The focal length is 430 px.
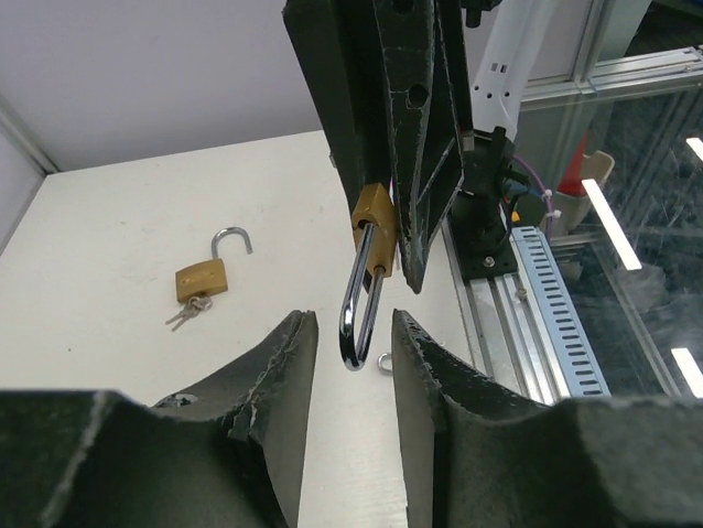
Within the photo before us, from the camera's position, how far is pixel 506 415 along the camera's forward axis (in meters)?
0.063

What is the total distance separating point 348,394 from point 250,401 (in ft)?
1.367

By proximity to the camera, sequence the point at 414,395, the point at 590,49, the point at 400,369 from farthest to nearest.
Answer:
the point at 590,49
the point at 400,369
the point at 414,395

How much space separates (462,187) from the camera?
1.658 ft

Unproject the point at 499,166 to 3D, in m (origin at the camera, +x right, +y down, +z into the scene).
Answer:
(0.165, -0.108, 0.481)

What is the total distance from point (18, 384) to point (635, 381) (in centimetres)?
72.5

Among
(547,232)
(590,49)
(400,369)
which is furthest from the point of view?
(590,49)

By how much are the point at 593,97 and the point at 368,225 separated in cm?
75.6

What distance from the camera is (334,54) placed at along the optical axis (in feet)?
0.569

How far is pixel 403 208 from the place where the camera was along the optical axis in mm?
180

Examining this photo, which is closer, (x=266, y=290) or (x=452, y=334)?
(x=452, y=334)

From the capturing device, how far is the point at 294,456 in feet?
0.345

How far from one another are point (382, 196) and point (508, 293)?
389mm

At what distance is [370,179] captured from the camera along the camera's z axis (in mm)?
189

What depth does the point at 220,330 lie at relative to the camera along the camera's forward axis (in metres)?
0.547

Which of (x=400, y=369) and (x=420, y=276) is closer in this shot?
(x=400, y=369)

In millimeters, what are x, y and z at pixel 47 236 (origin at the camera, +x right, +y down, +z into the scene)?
(-504, -46, 711)

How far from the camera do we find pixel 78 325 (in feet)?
1.920

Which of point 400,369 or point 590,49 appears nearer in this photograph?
point 400,369

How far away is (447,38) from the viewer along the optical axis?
19.1 centimetres

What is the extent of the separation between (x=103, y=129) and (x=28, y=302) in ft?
1.162

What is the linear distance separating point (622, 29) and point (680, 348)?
580 mm

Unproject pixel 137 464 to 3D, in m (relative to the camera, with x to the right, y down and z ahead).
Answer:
(-0.019, 0.018, 0.038)
